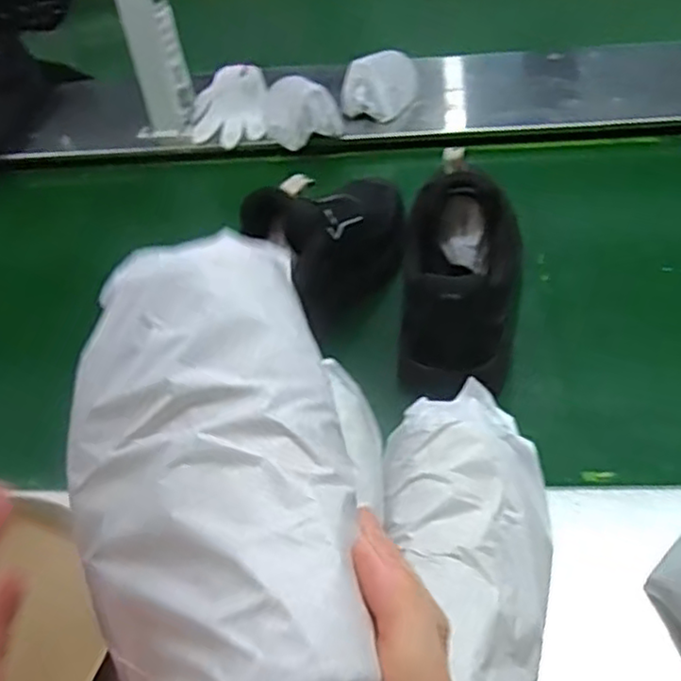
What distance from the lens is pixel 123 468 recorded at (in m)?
0.219

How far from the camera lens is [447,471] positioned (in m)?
0.384

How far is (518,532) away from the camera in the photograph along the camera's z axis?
376mm

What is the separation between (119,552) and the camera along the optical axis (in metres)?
0.209

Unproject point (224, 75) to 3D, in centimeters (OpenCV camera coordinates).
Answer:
(-17.9, -40.7, 105.3)

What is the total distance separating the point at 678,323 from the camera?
2.185 ft

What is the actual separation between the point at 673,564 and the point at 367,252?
41.5 centimetres

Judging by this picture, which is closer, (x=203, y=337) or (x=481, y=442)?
(x=203, y=337)

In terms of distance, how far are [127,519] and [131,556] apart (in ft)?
0.038

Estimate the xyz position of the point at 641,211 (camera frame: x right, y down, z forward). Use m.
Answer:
(0.395, -0.169, 0.897)

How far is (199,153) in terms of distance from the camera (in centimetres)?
95.0

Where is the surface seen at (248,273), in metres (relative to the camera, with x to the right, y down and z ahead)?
(-0.035, -0.026, 0.259)

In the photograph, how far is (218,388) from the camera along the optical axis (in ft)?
0.728

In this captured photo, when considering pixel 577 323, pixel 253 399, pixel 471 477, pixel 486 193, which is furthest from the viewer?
pixel 577 323

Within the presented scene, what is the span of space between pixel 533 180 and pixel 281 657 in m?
0.845

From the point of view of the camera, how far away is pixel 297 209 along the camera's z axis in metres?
0.616

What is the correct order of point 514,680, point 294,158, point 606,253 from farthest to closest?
point 294,158 → point 606,253 → point 514,680

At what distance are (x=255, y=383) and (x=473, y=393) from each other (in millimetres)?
278

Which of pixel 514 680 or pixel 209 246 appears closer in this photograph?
pixel 209 246

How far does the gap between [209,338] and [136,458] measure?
0.153 ft

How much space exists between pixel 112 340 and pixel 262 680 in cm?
13.2

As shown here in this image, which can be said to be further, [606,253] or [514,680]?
[606,253]

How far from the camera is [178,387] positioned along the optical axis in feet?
0.736
